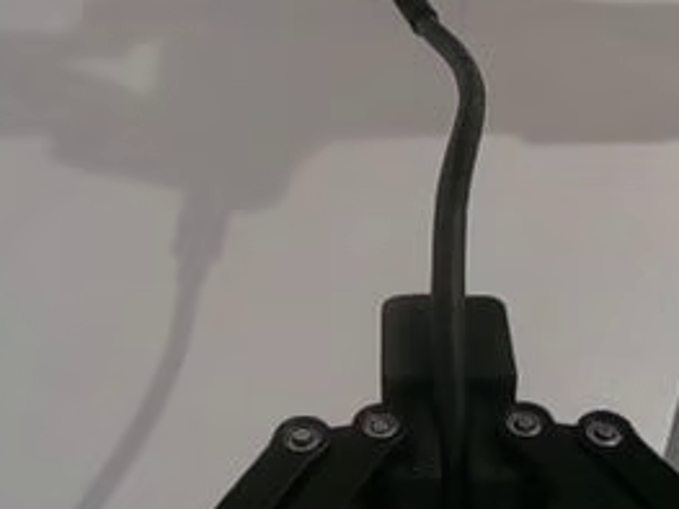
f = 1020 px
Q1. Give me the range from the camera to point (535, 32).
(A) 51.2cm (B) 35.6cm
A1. B

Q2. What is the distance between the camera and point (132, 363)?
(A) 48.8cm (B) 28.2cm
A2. B

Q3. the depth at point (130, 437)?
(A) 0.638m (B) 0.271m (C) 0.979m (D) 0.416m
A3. B

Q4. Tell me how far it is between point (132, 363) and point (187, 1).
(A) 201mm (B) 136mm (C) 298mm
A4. B

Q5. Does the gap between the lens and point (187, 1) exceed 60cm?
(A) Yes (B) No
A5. B

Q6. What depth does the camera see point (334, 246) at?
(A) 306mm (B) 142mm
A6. A

